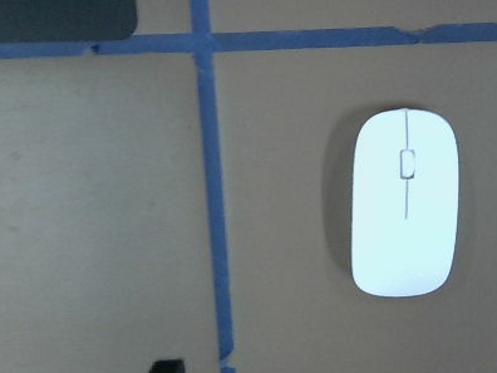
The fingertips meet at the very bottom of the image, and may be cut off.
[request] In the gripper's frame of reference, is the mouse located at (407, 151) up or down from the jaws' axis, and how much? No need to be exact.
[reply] Up: 4 centimeters
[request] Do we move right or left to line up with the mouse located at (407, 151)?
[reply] Right
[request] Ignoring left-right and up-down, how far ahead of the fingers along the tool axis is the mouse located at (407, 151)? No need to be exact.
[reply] 17 centimeters
